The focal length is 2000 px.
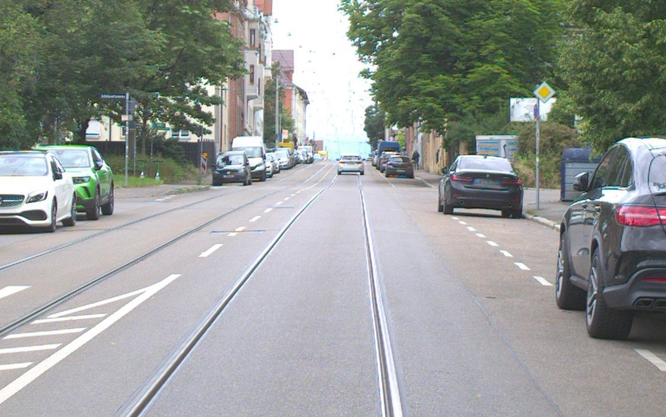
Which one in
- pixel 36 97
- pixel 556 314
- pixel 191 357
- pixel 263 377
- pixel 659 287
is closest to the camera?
pixel 263 377

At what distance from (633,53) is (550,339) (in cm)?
2878

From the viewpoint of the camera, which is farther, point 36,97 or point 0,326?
point 36,97

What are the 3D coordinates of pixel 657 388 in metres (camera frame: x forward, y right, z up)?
(13.47, 2.17, -1.19)

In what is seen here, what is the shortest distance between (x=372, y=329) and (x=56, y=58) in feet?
181

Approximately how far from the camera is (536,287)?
2237 centimetres

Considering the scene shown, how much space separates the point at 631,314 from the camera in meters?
16.2

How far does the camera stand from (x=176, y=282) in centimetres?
2150

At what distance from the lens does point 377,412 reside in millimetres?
11450

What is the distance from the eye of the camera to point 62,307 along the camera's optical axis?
1879cm

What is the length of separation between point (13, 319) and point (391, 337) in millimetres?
3465

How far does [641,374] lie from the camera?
14197 millimetres

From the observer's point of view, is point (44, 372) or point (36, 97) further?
point (36, 97)

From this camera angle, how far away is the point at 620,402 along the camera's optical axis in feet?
41.2

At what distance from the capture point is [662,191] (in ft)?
52.1

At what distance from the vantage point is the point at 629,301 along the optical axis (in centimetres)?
1580

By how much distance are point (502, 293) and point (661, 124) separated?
76.5ft

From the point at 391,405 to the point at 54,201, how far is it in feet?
76.6

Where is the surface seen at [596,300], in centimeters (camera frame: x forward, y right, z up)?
(1926, 252, -87)

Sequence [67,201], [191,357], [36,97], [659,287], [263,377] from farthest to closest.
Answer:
[36,97], [67,201], [659,287], [191,357], [263,377]

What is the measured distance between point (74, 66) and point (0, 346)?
2250 inches

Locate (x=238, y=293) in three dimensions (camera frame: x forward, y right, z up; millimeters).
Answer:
(20032, -951, -843)
